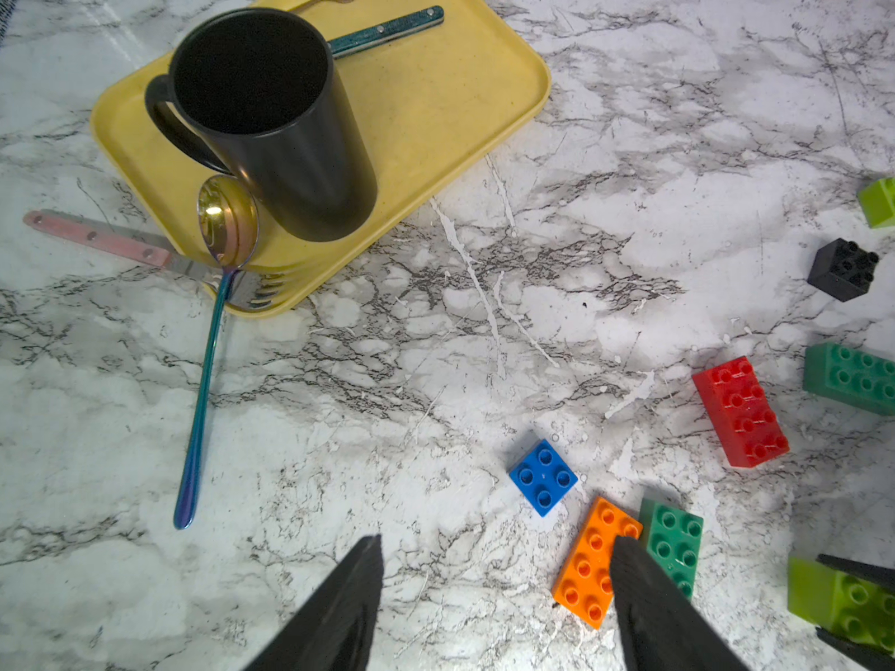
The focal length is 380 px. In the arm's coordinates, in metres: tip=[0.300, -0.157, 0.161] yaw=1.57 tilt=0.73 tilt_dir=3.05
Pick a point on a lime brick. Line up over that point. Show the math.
Lime brick: pixel (839, 602)
Where the gripper would land: (472, 490)
Offset right in the picture ≈ 0.189 m
Offset up in the picture ≈ -0.049 m
Picture right, in the arm's axes = (cos(yaw), sin(yaw)) = (cos(1.57), sin(1.57)) = (0.001, 1.000)
Picture up, in the arm's axes = (-sin(yaw), cos(yaw)) = (-1.000, 0.001)
Move = offset right * picture right + offset up * picture up = 0.189 * (0.001, 1.000) + (-0.049) * (-1.000, 0.001) = (0.049, 0.189) m
New position = tip + move = (0.300, -0.157) + (0.049, 0.189) = (0.349, 0.032) m
Length of the move = sqrt(0.049^2 + 0.189^2) = 0.195 m
Already lined up (within 0.02 m)? 0.195 >= 0.02, so no
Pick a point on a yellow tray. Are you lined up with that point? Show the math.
Yellow tray: pixel (443, 89)
Where the gripper would land: (472, 490)
Offset right in the picture ≈ -0.025 m
Offset up in the picture ≈ 0.285 m
Picture right, in the arm's axes = (cos(yaw), sin(yaw)) = (cos(1.57), sin(1.57)) = (0.001, 1.000)
Picture up, in the arm's axes = (-sin(yaw), cos(yaw)) = (-1.000, 0.001)
Move = offset right * picture right + offset up * picture up = -0.025 * (0.001, 1.000) + 0.285 * (-1.000, 0.001) = (-0.285, -0.025) m
New position = tip + move = (0.300, -0.157) + (-0.285, -0.025) = (0.015, -0.182) m
Length of the move = sqrt((-0.285)^2 + (-0.025)^2) = 0.286 m
Lined up (within 0.02 m)? 0.286 >= 0.02, so no
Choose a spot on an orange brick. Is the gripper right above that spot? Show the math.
Orange brick: pixel (582, 590)
Where the gripper would land: (472, 490)
Offset right in the picture ≈ 0.065 m
Offset up in the picture ≈ -0.052 m
Picture right, in the arm's axes = (cos(yaw), sin(yaw)) = (cos(1.57), sin(1.57)) = (0.001, 1.000)
Picture up, in the arm's axes = (-sin(yaw), cos(yaw)) = (-1.000, 0.001)
Move = offset right * picture right + offset up * picture up = 0.065 * (0.001, 1.000) + (-0.052) * (-1.000, 0.001) = (0.052, 0.065) m
New position = tip + move = (0.300, -0.157) + (0.052, 0.065) = (0.352, -0.092) m
Length of the move = sqrt(0.052^2 + 0.065^2) = 0.083 m
Lined up (within 0.02 m)? 0.083 >= 0.02, so no
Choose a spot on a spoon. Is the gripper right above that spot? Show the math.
Spoon: pixel (227, 213)
Where the gripper would land: (472, 490)
Offset right in the picture ≈ -0.156 m
Offset up in the picture ≈ 0.159 m
Picture right, in the arm's axes = (cos(yaw), sin(yaw)) = (cos(1.57), sin(1.57)) = (0.001, 1.000)
Picture up, in the arm's axes = (-sin(yaw), cos(yaw)) = (-1.000, 0.001)
Move = offset right * picture right + offset up * picture up = -0.156 * (0.001, 1.000) + 0.159 * (-1.000, 0.001) = (-0.159, -0.156) m
New position = tip + move = (0.300, -0.157) + (-0.159, -0.156) = (0.141, -0.313) m
Length of the move = sqrt((-0.159)^2 + (-0.156)^2) = 0.223 m
Lined up (within 0.02 m)? 0.223 >= 0.02, so no
